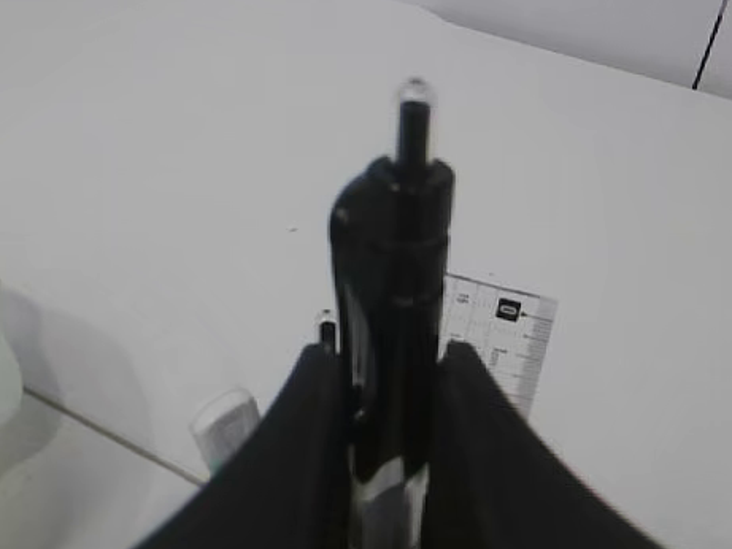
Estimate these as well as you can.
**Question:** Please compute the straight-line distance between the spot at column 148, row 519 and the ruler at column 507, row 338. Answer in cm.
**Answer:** 18.0 centimetres

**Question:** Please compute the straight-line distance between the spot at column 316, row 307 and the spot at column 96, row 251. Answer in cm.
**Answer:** 12.5 centimetres

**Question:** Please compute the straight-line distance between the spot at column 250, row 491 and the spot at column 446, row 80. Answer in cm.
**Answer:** 60.6 centimetres

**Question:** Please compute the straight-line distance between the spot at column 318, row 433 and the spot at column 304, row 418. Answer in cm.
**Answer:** 0.4 centimetres

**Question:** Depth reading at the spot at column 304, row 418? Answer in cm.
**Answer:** 9.5 centimetres

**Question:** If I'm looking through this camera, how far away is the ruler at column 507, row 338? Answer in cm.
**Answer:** 18.0 centimetres

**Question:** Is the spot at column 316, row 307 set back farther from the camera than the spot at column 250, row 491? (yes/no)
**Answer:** yes

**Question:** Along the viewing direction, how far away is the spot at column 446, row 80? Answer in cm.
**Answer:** 65.1 centimetres

